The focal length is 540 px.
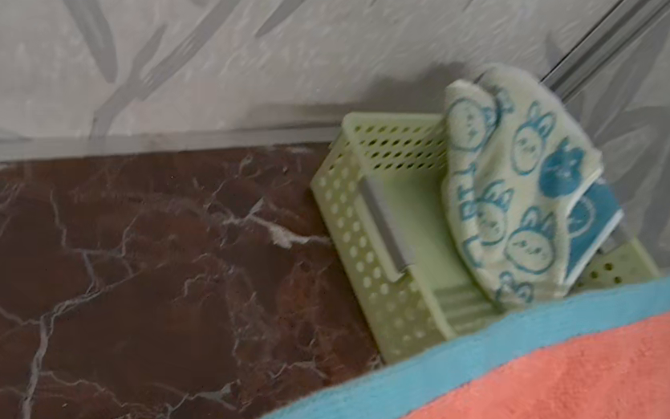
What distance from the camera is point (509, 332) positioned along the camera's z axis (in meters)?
0.185

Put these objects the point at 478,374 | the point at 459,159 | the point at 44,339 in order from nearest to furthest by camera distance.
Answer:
the point at 478,374
the point at 44,339
the point at 459,159

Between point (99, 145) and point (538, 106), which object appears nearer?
point (99, 145)

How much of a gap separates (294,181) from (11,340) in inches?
12.14

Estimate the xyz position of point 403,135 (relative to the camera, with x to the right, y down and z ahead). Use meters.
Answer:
(0.058, -0.064, 0.569)

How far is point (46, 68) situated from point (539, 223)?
1.663 feet

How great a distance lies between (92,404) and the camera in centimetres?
32.8

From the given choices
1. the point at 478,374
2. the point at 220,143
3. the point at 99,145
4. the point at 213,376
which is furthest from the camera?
the point at 220,143

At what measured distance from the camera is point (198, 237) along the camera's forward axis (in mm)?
454

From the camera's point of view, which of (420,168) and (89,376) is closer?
(89,376)

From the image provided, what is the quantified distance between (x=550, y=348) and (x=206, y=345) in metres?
0.270

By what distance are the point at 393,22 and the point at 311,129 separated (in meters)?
0.125

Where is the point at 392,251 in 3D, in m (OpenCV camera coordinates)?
(0.040, 0.033, 0.450)

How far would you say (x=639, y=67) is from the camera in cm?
78.3

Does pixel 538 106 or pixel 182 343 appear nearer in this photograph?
pixel 182 343

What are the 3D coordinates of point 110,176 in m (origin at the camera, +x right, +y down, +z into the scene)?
(-0.192, -0.028, 0.440)

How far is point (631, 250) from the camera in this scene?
62.2cm

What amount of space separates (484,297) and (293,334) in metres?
0.226

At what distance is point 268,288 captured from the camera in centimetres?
46.3

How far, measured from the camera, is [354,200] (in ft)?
1.639

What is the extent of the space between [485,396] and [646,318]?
0.066 meters

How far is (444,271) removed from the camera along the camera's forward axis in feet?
1.914

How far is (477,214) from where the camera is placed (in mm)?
624
